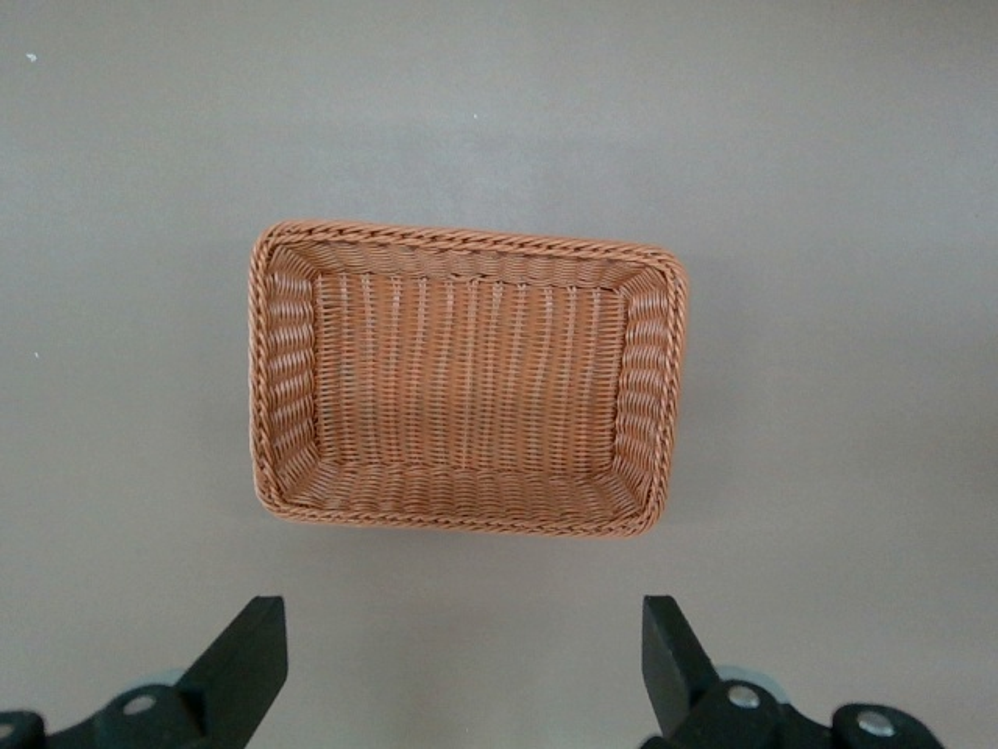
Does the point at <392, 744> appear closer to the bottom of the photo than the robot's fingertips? yes
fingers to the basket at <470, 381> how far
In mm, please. 383
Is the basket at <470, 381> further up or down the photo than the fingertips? up
